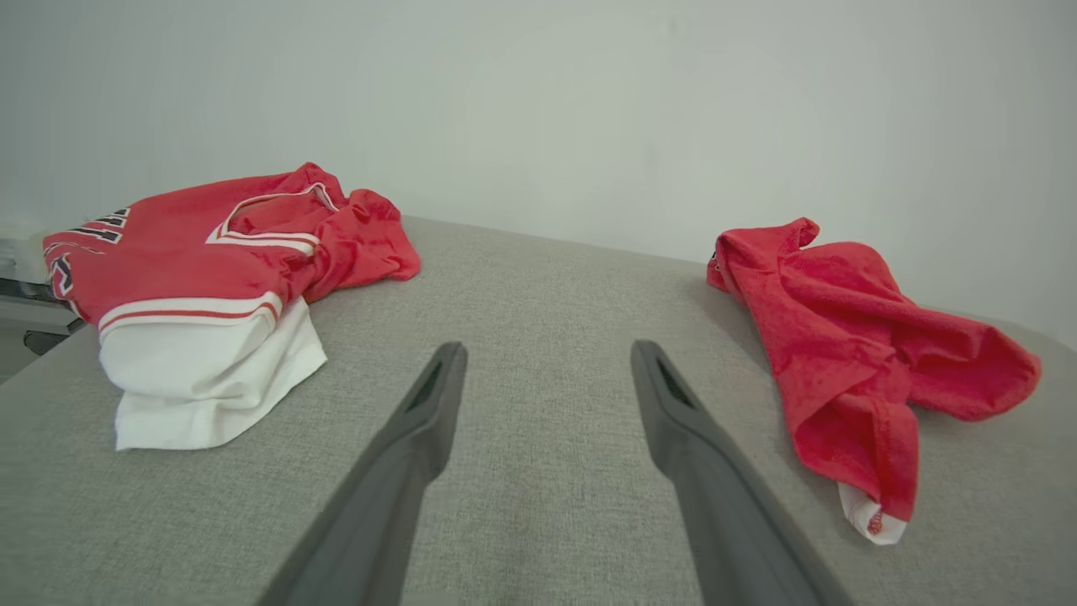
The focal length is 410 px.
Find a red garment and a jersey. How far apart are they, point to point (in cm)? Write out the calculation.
Red garment: pixel (841, 337), depth ≈ 25.7 cm
Jersey: pixel (193, 262), depth ≈ 24.5 cm
Offset across the image ≈ 40.8 cm
Depth offset = 25.7 - 24.5 = 1.2 cm
Distance = √(offset across the image² + depth offset²) = √(40.8² + 1.2²) = 40.8 cm
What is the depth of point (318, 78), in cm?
55.5
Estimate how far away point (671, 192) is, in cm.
62.4
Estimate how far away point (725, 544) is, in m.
0.062
